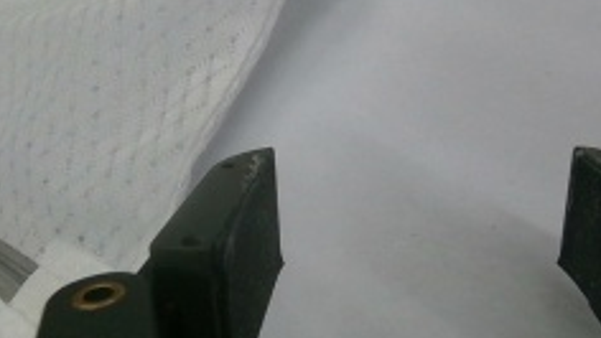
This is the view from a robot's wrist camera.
Of the surface at x=317, y=298 and the surface at x=296, y=26, which sits deeper in the scene? Answer in a sentence.

Comparing how far the surface at x=317, y=298 and the surface at x=296, y=26 are from the camera, the farther is the surface at x=296, y=26.

When you look at this photo, can you tell me which of the two, the surface at x=255, y=268 or the surface at x=276, y=115, is positioned farther away from the camera that took it? Answer in a sentence.

Of the surface at x=255, y=268 and the surface at x=276, y=115, the one sitting further away is the surface at x=276, y=115.

I'd like the distance from the camera to the surface at x=220, y=321. (in centimetres) Tell me briefly.

The depth of the surface at x=220, y=321 is 7.2 cm.

Could you check if the surface at x=255, y=54 is closer to the camera than 8 cm? Yes or no?

no

How far are the surface at x=255, y=268 and the surface at x=276, y=115 from each other in centimetres? Answer in a sentence.

Measured point to point, the surface at x=255, y=268 and the surface at x=276, y=115 are 8.7 cm apart.

Would you say the surface at x=39, y=268 lies more than 12 cm from where the camera is? Yes or no?

yes

